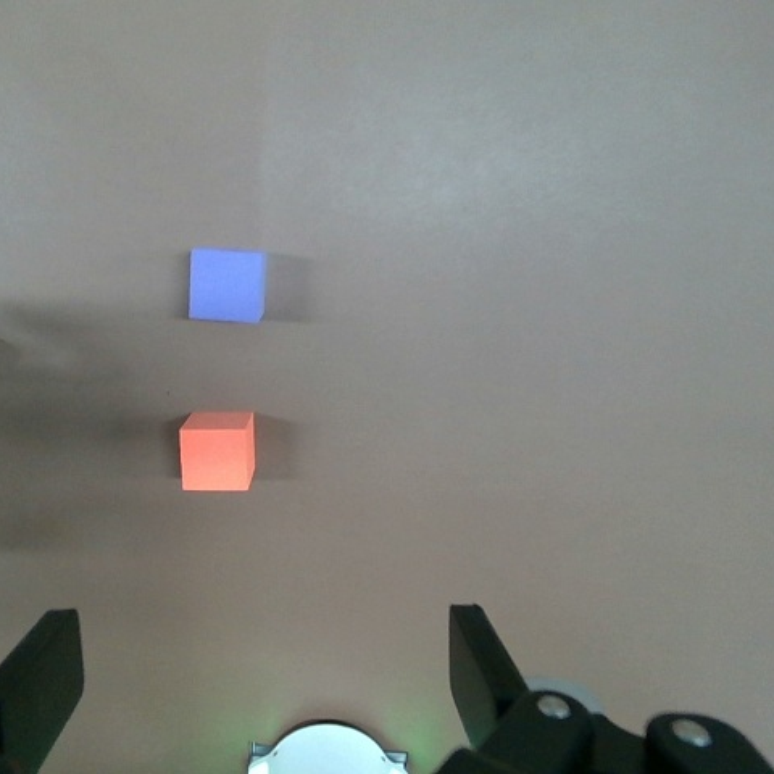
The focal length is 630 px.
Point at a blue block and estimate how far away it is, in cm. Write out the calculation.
Pixel: (226, 278)
Opposite edges: (190, 283), (264, 288)
Span in pixels = √((264 − 190)² + (288 − 283)²) = 74 px
True span ≈ 6.4 cm
Depth = focal length × true span / span in pixels = 630 × 6.4 / 74 = 54.5 cm
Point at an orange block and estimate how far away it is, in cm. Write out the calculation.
Pixel: (218, 452)
Opposite edges: (216, 411), (216, 491)
Span in pixels = 491 − 411 = 80 px
True span ≈ 7.7 cm
Depth = focal length × true span / span in pixels = 630 × 7.7 / 80 = 60.6 cm
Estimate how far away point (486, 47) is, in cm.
53.9
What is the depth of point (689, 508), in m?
0.639
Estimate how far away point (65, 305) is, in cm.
61.3
